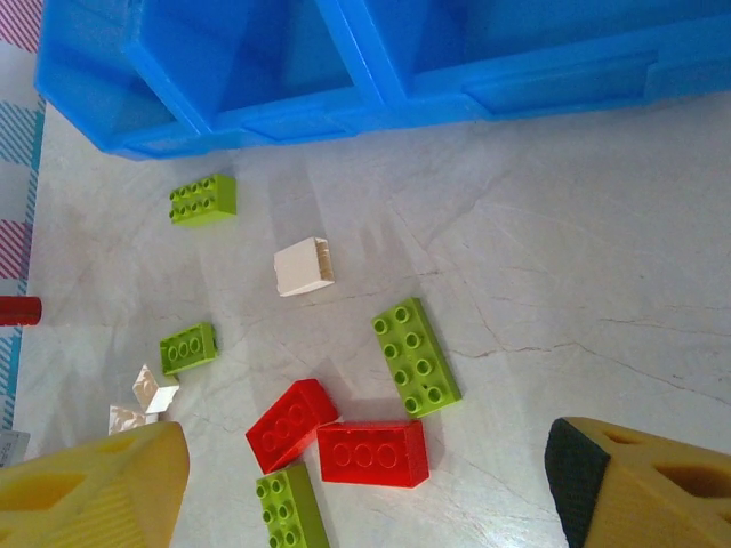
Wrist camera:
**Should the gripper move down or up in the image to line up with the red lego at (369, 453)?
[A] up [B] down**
B

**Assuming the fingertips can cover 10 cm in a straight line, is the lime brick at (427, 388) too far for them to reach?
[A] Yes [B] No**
A

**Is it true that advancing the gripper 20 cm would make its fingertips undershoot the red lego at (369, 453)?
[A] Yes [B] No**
B

